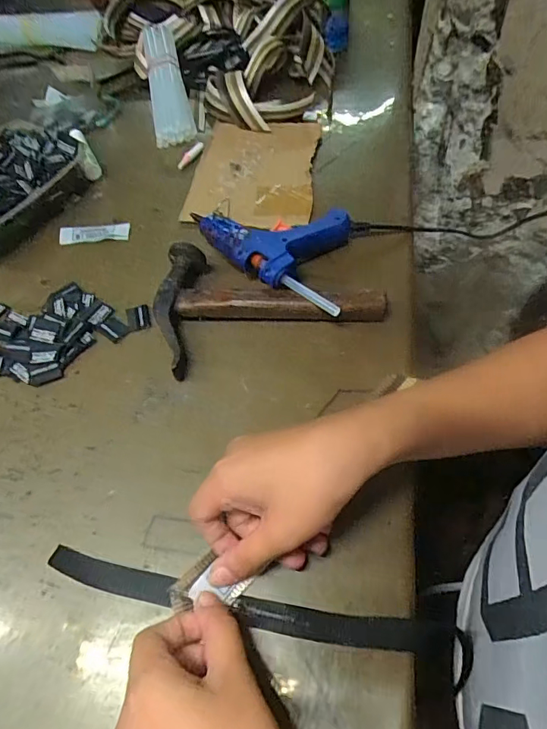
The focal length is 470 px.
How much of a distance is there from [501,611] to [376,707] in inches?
3.41

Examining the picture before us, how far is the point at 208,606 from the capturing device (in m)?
0.257

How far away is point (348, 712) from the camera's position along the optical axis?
0.247m

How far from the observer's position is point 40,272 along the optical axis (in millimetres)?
440

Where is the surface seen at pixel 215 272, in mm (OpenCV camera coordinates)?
(-53, -85, 431)

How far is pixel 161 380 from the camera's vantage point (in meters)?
0.365

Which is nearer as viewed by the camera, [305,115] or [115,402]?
[115,402]

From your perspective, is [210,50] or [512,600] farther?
[210,50]

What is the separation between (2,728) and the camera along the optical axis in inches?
9.90

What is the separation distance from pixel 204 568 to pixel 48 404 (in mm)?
177

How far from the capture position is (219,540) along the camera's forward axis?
0.930 feet

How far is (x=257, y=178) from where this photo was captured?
487 mm

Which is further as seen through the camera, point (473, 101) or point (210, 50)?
point (210, 50)

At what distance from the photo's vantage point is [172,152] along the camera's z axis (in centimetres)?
53.1

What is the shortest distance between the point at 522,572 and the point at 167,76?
60.7cm

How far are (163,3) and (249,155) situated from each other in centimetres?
36.9

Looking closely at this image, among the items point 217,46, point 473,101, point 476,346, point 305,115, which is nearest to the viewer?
point 473,101

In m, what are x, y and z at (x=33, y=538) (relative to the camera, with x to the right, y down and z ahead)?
(-0.155, 0.112, 0.302)

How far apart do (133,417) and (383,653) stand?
0.731 ft

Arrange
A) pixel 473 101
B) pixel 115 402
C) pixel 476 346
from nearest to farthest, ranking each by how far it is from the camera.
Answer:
pixel 115 402 → pixel 473 101 → pixel 476 346

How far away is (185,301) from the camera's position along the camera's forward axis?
383 mm

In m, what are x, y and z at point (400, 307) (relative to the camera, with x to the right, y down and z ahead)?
(0.106, -0.048, 0.392)

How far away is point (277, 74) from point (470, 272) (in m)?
0.356
